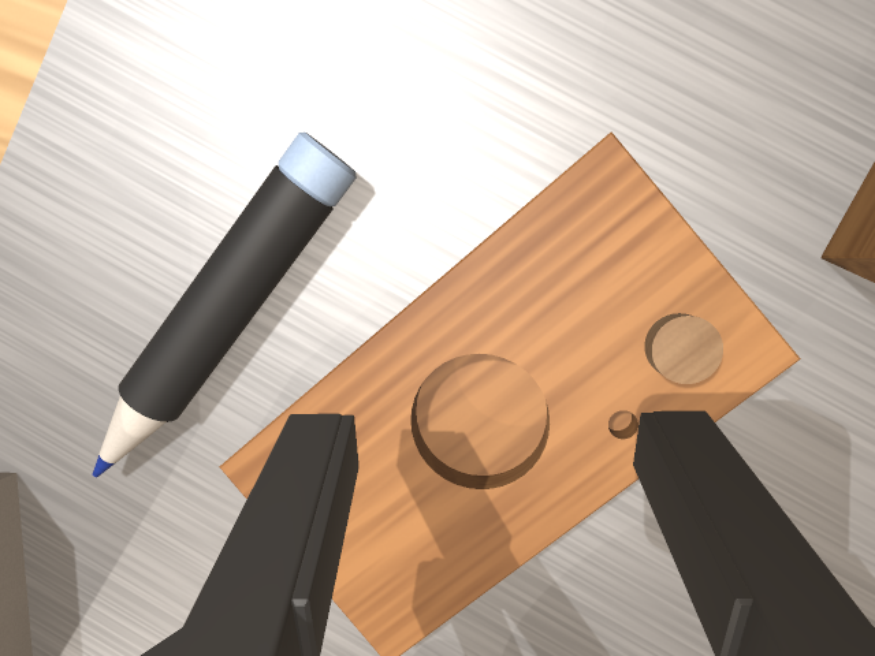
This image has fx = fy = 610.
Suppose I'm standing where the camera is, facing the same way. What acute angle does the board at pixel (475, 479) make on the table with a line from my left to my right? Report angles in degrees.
40
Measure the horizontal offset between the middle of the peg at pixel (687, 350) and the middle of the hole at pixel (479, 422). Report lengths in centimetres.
4.6
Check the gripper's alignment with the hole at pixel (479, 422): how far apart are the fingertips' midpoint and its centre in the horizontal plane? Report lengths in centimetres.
0.7
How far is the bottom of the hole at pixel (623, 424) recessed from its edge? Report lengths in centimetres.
0.7
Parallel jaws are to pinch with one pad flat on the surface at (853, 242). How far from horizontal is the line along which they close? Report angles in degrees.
0
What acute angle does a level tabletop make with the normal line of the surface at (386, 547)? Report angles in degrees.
90
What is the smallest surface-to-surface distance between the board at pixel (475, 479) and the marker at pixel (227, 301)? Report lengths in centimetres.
1.7
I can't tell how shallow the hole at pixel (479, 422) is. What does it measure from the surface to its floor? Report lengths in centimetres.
0.9
